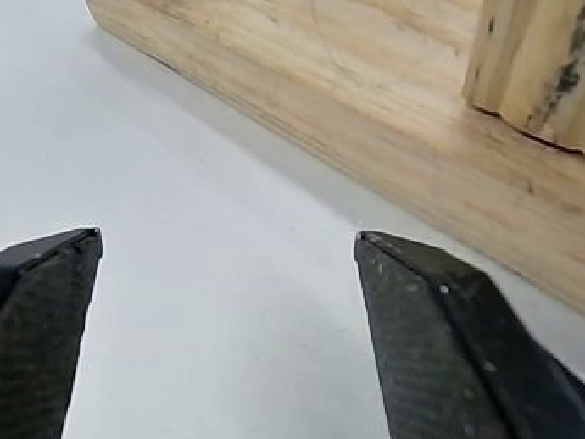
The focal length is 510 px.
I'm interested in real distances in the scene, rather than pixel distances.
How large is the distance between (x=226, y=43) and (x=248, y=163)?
39mm

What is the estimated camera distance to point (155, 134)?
0.620 feet

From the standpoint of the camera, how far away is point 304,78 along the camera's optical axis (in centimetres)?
14.6

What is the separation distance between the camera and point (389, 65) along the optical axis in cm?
14.3

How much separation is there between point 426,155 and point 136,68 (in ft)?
0.465

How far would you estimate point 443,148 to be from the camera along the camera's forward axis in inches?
4.86

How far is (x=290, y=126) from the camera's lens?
0.166 metres

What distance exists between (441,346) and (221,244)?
9.6 centimetres

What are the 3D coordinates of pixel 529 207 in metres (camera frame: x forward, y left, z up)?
(0.115, -0.050, 0.003)

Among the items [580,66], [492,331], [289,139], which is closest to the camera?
[492,331]

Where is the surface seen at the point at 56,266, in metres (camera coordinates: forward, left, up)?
(0.078, 0.037, -0.008)

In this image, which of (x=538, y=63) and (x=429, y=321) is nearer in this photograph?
(x=429, y=321)

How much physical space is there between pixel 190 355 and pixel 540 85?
0.101 m

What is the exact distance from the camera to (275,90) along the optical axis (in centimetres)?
15.8

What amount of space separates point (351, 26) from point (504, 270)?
0.268ft

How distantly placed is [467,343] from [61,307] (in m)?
0.060

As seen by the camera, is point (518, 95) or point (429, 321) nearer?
point (429, 321)

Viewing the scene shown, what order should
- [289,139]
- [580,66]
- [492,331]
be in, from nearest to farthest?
[492,331] → [580,66] → [289,139]

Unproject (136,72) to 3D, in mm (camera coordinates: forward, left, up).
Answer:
(214, 67, 63)

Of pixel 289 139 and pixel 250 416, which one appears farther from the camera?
pixel 289 139

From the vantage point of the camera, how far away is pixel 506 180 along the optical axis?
116 mm

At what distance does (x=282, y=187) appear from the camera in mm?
164

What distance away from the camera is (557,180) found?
0.114 metres
